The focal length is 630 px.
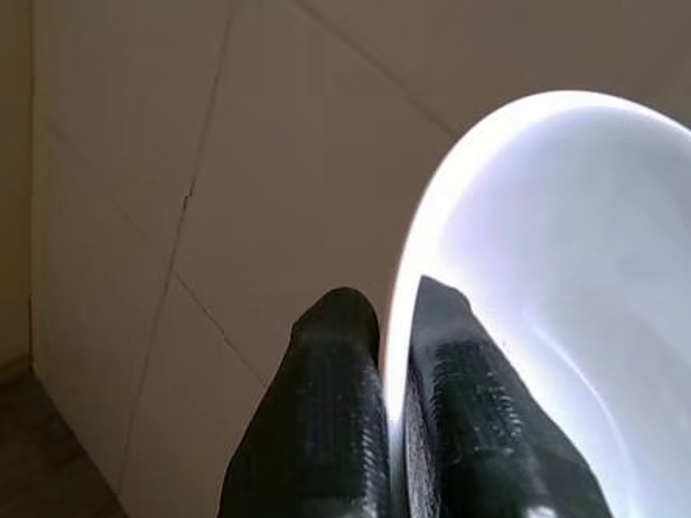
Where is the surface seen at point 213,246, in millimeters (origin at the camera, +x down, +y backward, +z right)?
(-10, -489, -103)

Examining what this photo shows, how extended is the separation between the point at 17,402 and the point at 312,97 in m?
0.791

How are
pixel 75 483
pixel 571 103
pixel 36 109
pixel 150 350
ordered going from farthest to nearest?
pixel 75 483 → pixel 150 350 → pixel 36 109 → pixel 571 103

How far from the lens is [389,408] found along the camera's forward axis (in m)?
0.070

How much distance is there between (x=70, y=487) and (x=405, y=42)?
0.834 m

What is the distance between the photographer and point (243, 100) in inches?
15.68

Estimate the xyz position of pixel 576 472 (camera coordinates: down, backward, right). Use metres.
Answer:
(0.021, -0.062, 0.022)

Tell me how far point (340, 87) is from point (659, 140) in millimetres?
219

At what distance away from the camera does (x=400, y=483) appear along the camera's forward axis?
6.7cm

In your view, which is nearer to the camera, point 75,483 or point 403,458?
point 403,458

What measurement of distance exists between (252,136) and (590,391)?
0.969 ft

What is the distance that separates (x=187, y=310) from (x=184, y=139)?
0.162 meters

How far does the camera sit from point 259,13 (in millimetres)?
363

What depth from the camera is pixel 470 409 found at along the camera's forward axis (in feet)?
0.209

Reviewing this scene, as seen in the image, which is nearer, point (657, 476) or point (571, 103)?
point (571, 103)

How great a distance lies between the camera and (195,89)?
43.9 centimetres

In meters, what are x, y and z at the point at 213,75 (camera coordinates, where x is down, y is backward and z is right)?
(-0.122, -0.416, -0.087)

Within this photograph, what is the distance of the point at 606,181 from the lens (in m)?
0.136

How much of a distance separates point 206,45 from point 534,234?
1.092 ft

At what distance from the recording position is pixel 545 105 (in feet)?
0.387

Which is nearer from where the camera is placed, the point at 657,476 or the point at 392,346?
the point at 392,346

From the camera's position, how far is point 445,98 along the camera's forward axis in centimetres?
28.1

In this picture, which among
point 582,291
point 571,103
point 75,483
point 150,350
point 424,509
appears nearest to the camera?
point 424,509
